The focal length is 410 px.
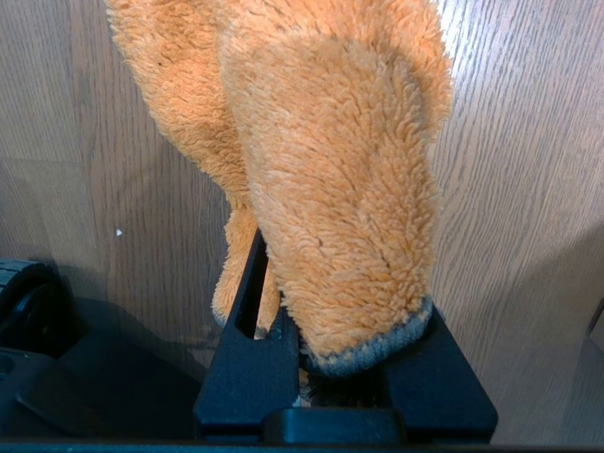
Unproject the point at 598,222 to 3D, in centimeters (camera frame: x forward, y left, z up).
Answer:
(46.7, -34.0, 0.5)

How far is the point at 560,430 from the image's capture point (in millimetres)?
618

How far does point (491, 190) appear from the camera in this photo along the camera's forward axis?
0.449 meters

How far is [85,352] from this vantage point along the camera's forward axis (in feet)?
1.453

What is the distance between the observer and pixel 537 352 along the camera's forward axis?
0.548 meters

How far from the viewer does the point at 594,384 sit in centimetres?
57.8

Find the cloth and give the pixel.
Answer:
[338, 189]

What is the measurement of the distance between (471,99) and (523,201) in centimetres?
13.5

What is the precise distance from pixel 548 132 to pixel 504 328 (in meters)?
0.252

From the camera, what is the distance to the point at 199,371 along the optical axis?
55.4 centimetres

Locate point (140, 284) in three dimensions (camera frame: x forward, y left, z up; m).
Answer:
(0.501, 0.205, -0.073)

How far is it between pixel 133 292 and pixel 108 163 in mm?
168

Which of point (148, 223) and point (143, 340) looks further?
point (143, 340)

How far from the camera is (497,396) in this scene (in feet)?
1.906

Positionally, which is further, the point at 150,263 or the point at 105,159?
the point at 150,263

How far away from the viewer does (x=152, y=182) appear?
0.446 metres

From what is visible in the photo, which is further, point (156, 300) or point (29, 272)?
point (156, 300)

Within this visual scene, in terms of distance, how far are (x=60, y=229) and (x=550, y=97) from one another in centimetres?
56.3
